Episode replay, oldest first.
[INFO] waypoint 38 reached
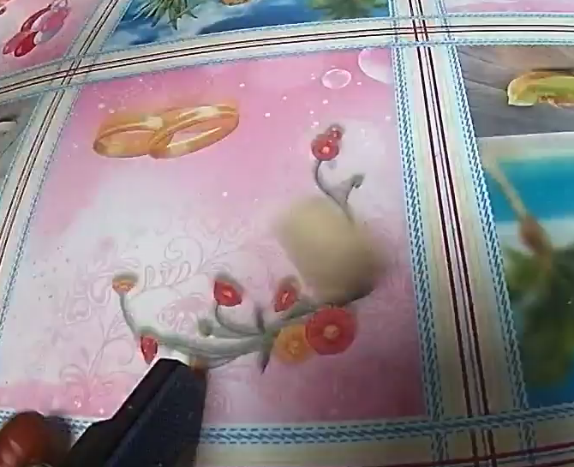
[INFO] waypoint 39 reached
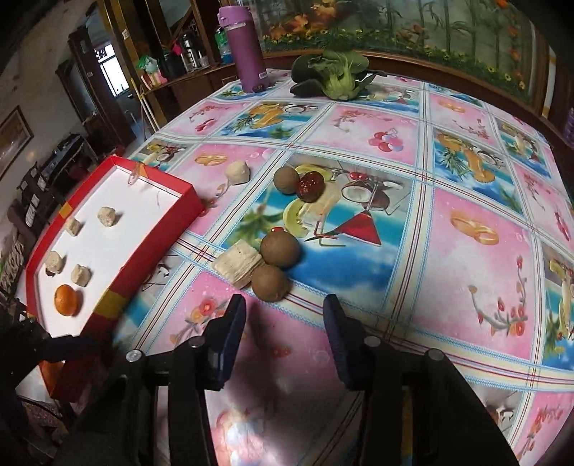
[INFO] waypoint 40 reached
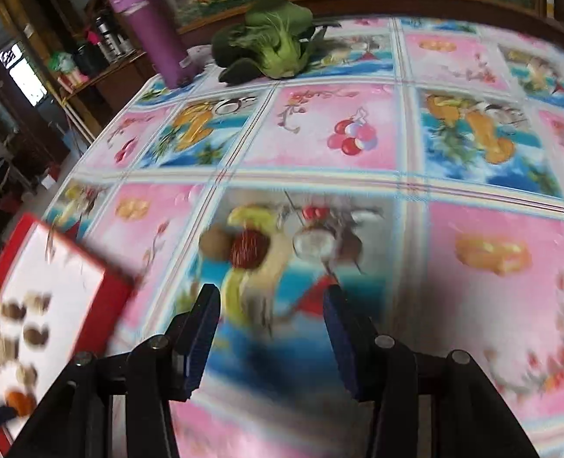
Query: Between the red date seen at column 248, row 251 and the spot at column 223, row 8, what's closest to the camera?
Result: The red date seen at column 248, row 251.
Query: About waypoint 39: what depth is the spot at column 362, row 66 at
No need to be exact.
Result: 0.25 m.
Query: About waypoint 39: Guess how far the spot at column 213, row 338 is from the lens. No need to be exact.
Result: 0.08 m.
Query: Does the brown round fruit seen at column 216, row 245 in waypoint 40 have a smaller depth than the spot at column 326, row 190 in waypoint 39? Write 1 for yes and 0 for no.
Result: 1
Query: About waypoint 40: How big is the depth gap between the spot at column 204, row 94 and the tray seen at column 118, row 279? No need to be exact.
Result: 0.16 m.
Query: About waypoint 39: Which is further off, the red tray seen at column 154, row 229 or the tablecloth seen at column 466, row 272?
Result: The red tray.
